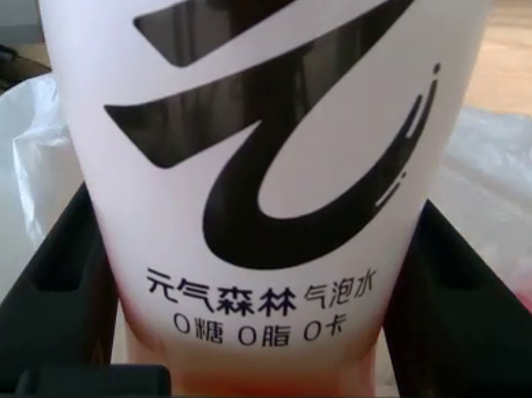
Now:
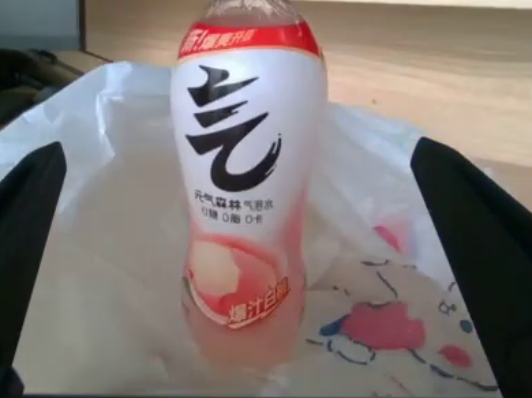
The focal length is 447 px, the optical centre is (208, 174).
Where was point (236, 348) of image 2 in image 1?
out of view
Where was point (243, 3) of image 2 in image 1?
out of view
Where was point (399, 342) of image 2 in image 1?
out of view
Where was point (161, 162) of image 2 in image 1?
hidden
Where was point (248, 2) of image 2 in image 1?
out of view
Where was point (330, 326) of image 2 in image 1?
out of view
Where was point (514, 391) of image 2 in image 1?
on the gripper
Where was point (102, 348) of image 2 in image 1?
out of view
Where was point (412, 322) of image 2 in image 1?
out of view
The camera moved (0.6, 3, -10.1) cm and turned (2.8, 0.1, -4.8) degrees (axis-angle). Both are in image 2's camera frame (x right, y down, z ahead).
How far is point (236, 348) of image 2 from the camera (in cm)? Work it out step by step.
Match in image 1: out of view, so can't triangulate
Estimated depth ~ 23.0 cm
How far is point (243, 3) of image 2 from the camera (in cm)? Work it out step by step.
Match in image 1: out of view, so can't triangulate
Estimated depth ~ 16.3 cm
